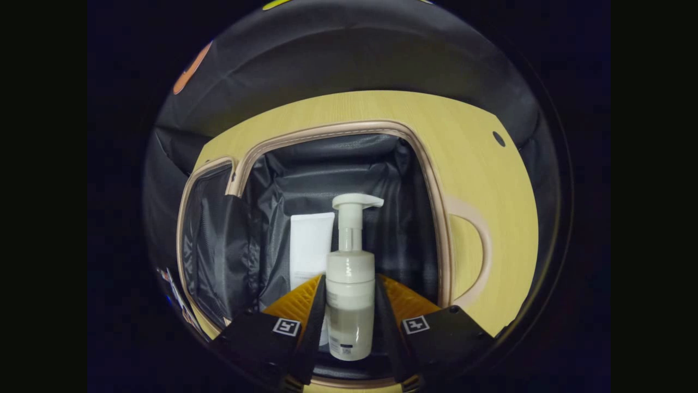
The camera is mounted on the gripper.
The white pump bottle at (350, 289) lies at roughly eleven centimetres from the camera.
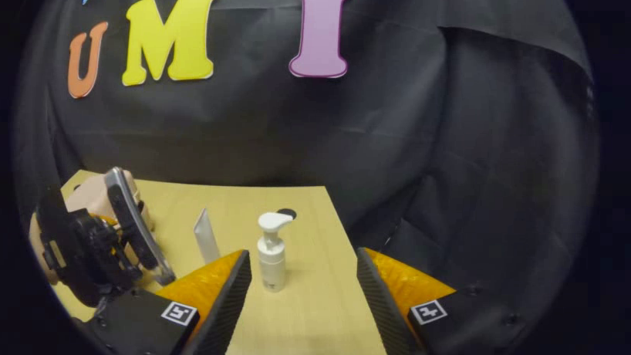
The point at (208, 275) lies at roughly eleven centimetres from the camera.
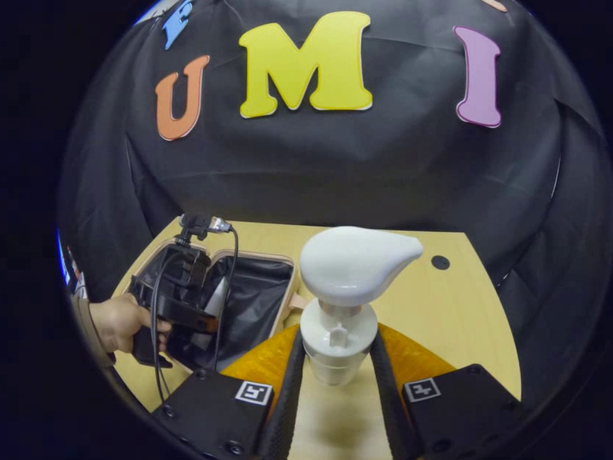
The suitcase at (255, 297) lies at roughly forty-six centimetres from the camera.
